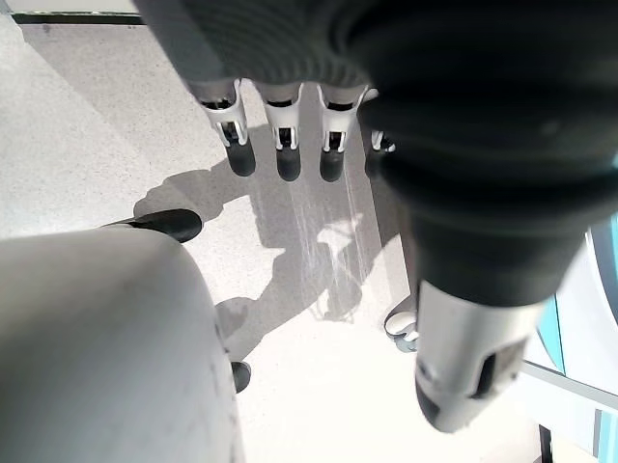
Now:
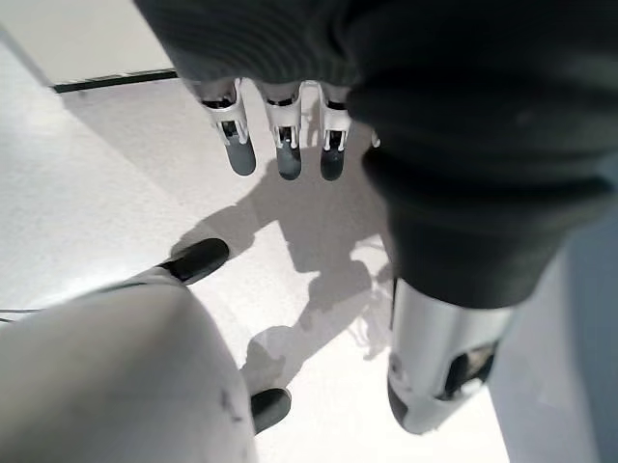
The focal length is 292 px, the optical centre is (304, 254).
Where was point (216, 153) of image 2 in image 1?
[192, 114]
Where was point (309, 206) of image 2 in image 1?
[284, 182]
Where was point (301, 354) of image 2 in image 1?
[264, 326]
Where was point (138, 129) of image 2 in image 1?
[107, 76]
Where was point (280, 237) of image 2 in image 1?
[250, 210]
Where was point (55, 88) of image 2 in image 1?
[14, 17]
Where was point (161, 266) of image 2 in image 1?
[128, 224]
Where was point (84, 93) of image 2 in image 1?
[48, 27]
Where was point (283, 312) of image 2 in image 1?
[249, 284]
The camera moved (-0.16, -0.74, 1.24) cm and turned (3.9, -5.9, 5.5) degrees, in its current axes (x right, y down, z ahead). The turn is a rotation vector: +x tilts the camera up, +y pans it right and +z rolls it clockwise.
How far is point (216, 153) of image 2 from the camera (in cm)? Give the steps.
Same point in image 1: (192, 114)
Lens distortion: small
With the camera's turn undone = (192, 114) rotated by (-3.9, 5.9, -5.5) degrees = (217, 151)
Shift in y = 151 - 153 = -2 px, too small to triangulate
Depth by eye: about 58.2 cm
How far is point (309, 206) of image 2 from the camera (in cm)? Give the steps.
Same point in image 1: (284, 182)
Lens distortion: small
With the camera's turn undone = (284, 182) rotated by (-3.9, 5.9, -5.5) degrees = (308, 204)
Shift in y = 204 - 206 = -2 px, too small to triangulate
Depth by eye: about 61.8 cm
